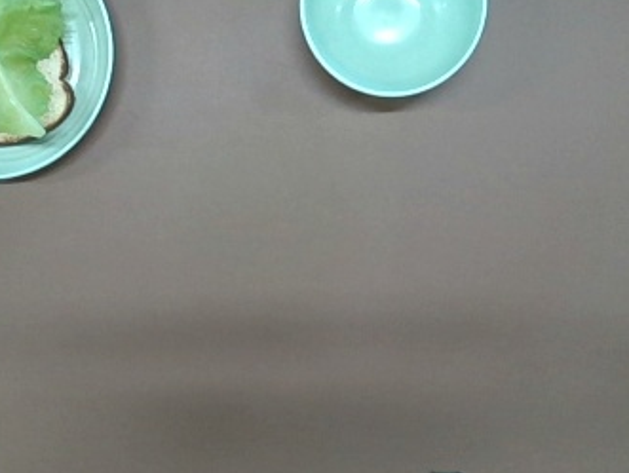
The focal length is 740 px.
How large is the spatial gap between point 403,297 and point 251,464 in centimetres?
18.7

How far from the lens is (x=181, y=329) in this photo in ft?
1.969

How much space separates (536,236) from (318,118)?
7.85 inches

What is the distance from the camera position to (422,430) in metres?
0.617

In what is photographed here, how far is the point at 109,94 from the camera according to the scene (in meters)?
0.580

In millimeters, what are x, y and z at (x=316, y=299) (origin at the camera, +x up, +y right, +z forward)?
(-50, 0, 603)

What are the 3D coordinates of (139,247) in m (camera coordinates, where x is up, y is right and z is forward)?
(-0.009, -0.143, 0.593)

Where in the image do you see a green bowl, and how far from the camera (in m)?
(392,2), 0.574 m

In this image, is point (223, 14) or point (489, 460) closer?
point (223, 14)

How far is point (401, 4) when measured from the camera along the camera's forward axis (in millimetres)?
574

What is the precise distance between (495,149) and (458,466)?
26.1cm

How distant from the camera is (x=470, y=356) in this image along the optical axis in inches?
24.12

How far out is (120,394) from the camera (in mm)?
603

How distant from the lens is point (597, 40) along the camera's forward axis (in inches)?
23.36

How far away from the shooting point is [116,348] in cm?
59.9

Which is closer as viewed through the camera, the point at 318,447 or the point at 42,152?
the point at 42,152

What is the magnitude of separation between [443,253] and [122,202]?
263 mm
